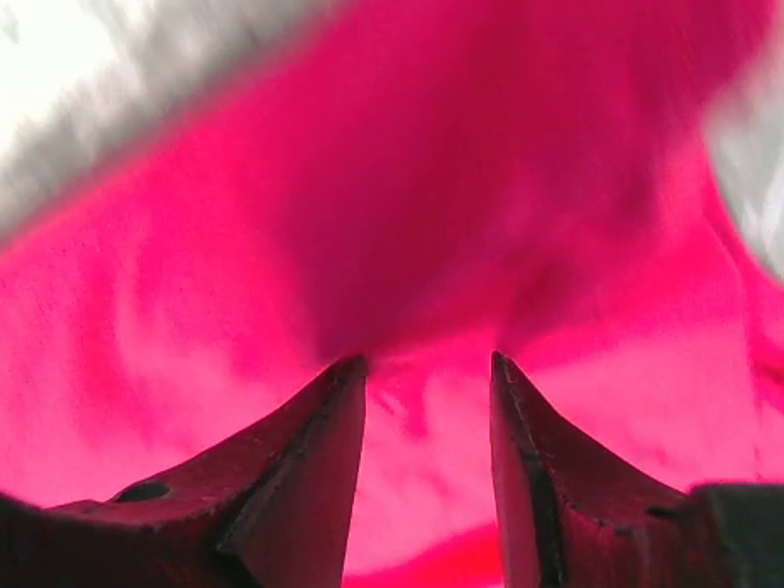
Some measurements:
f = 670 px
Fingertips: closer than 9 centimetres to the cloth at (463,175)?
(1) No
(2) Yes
2
